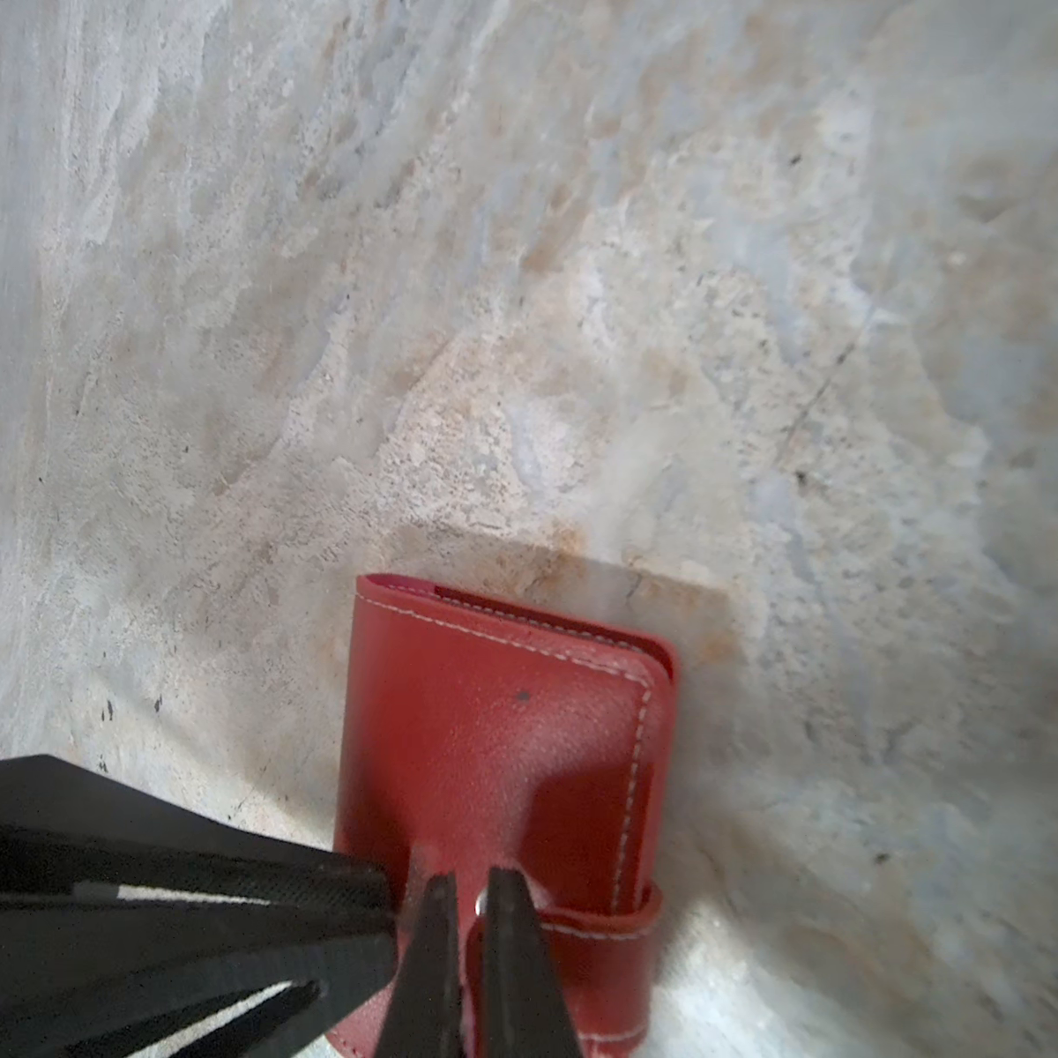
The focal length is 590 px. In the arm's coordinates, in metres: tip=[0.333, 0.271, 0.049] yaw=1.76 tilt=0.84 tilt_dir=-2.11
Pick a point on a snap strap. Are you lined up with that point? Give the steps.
Snap strap: at (603, 925)
Spot straight below the gripper: (574, 845)
Gap right in the picture ~ 0.017 m
Gap up in the picture ~ 0.000 m
Picture right, in the arm's axes = (cos(yaw), sin(yaw)) = (cos(1.76), sin(1.76)) = (-0.188, 0.982)
Picture up, in the arm's axes = (-sin(yaw), cos(yaw)) = (-0.982, -0.188)
Move = gap right * picture right + gap up * picture up = 0.017 * (-0.188, 0.982) + 0.000 * (-0.982, -0.188) = (-0.003, 0.017) m
Target = tip + move = (0.333, 0.271) + (-0.003, 0.017) = (0.330, 0.288) m
Length of the move = sqrt((-0.003)**2 + 0.017**2) = 0.017 m
Lined up (within 0.02 m)? 0.017 < 0.02, so yes
